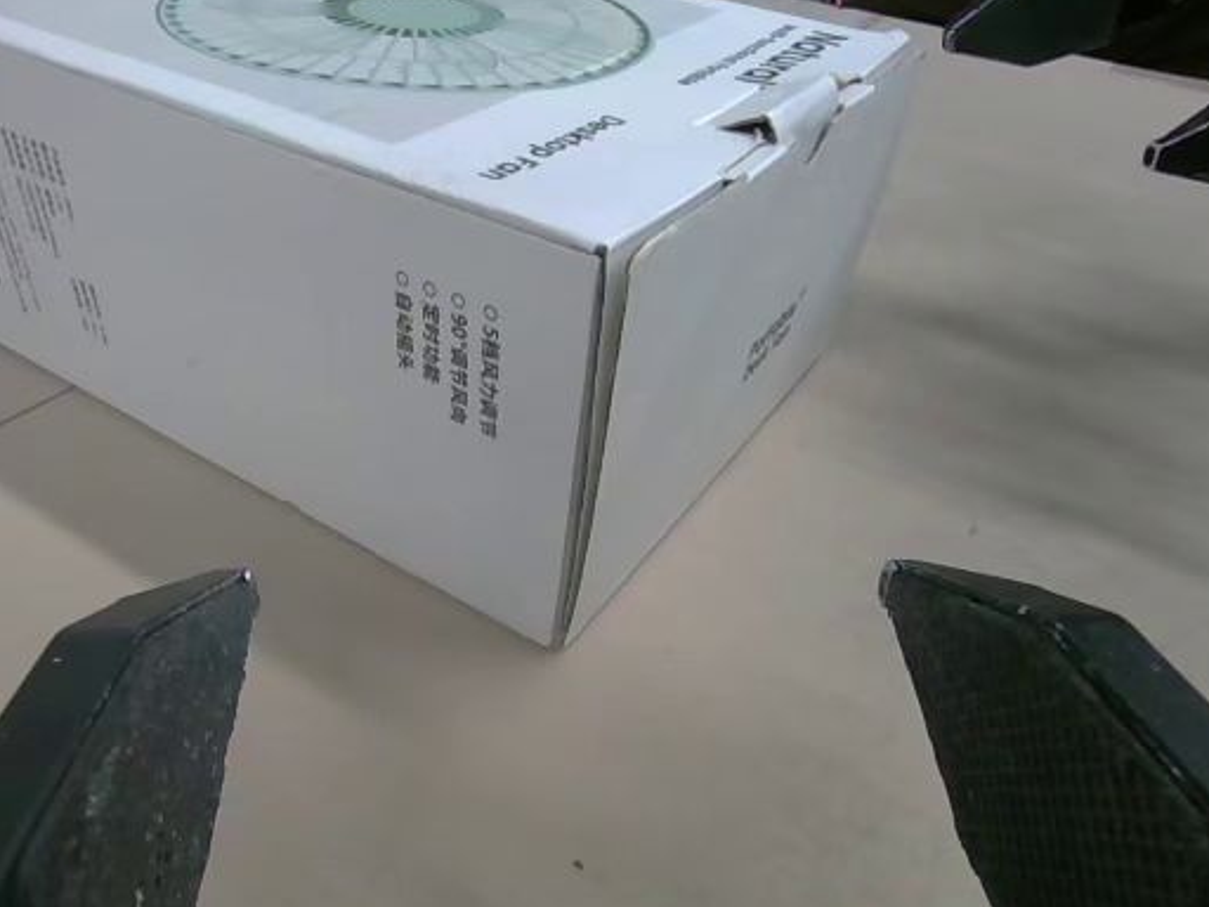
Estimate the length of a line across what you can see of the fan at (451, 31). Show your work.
Actual span ≈ 10.9 cm
Edge pixels: (168, 31), (648, 31)
Apparent span = 648 − 168 = 480 px
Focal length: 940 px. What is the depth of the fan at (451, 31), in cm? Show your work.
Distance from the camera = focal length × actual span / apparent span = 940 × 10.9 / 480 = 21.3 cm
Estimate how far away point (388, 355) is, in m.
0.167
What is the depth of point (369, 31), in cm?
20.9
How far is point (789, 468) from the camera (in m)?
0.243
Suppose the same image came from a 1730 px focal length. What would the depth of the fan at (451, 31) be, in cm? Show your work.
Distance from the camera = focal length × actual span / apparent span = 1730 × 10.9 / 480 = 39.3 cm
